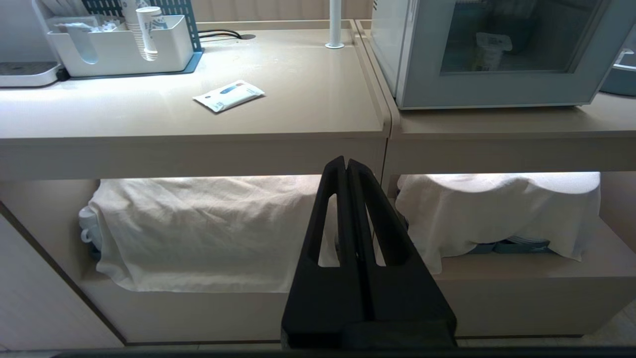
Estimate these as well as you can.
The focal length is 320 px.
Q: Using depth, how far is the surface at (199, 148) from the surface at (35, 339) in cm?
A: roughly 106.7 cm
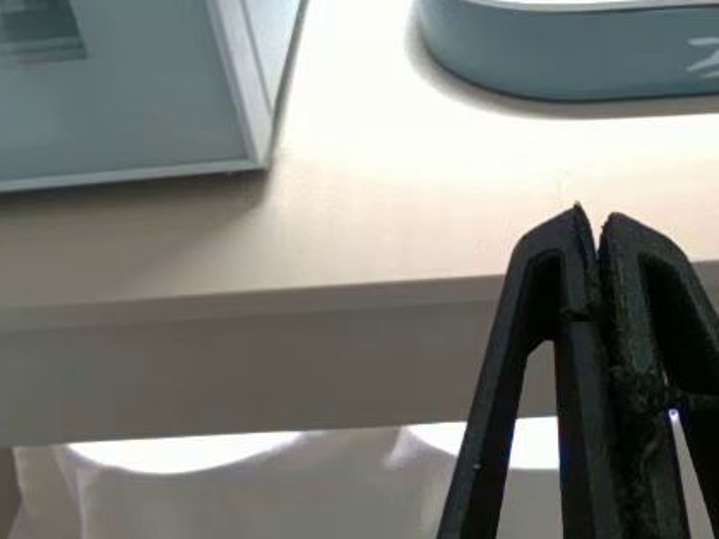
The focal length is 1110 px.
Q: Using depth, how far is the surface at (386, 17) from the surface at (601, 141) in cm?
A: roughly 18.0 cm
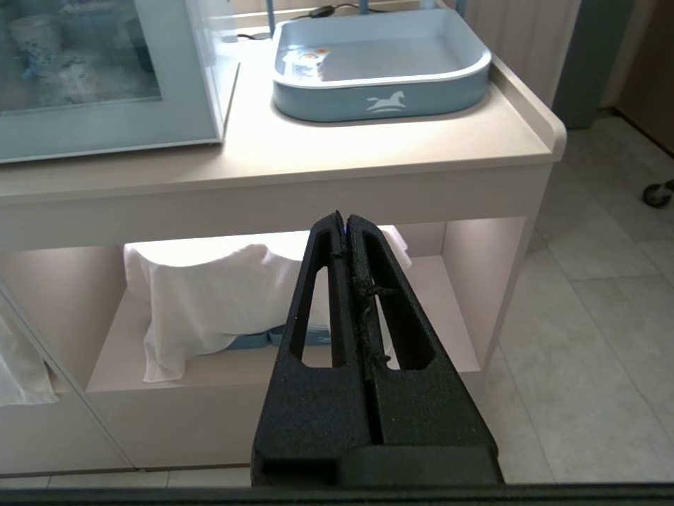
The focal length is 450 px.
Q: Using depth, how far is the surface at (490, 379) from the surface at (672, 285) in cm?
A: roughly 77.5 cm
